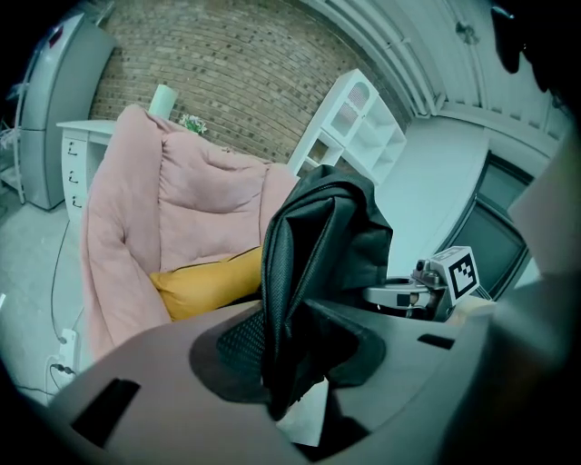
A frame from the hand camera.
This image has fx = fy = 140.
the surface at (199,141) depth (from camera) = 0.30 metres.
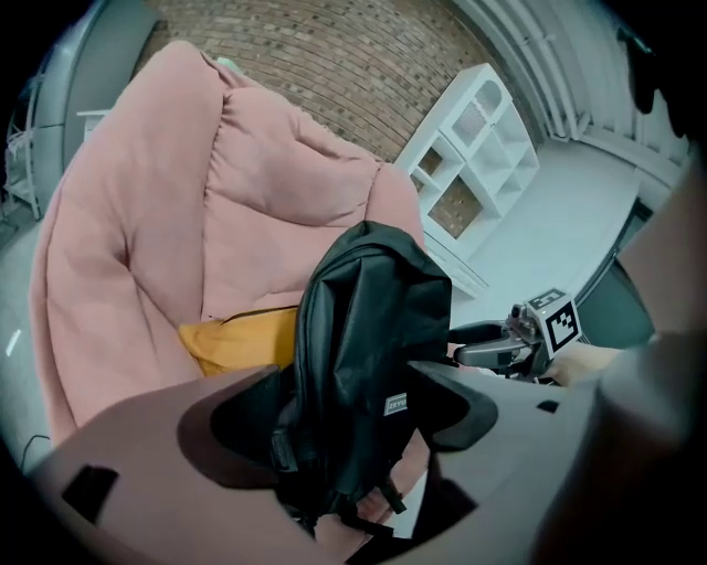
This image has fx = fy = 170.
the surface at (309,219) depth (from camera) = 0.31 metres.
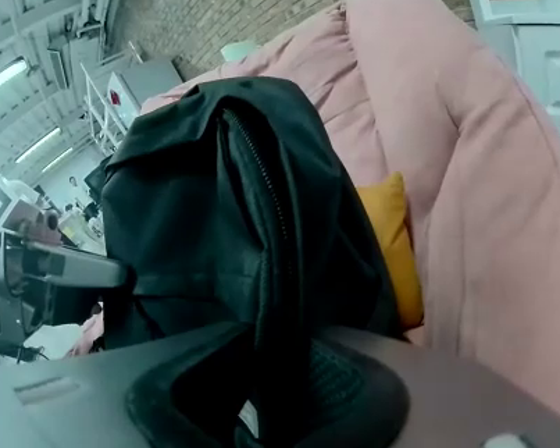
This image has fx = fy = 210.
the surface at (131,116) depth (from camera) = 1.48 metres.
